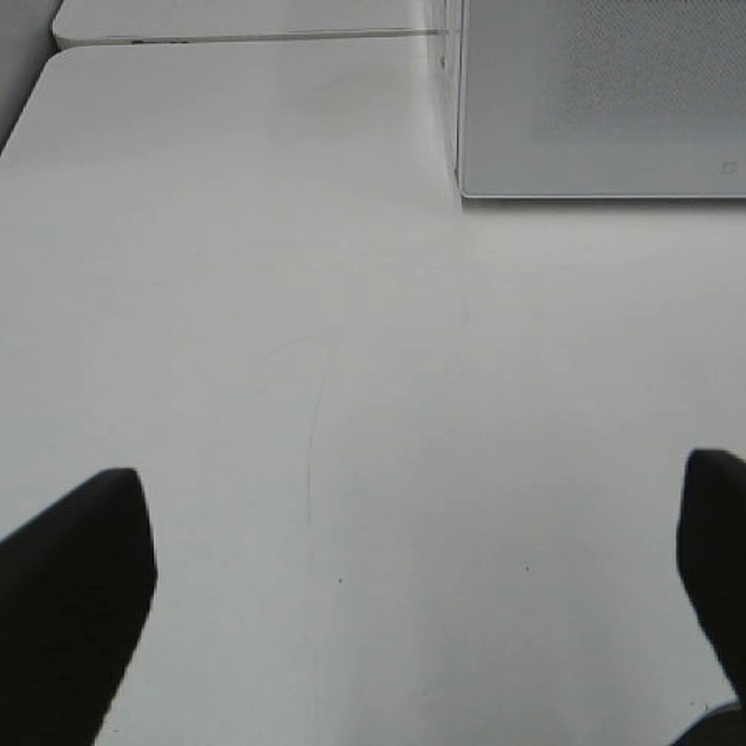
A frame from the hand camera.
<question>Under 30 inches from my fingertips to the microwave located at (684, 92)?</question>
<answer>Yes</answer>
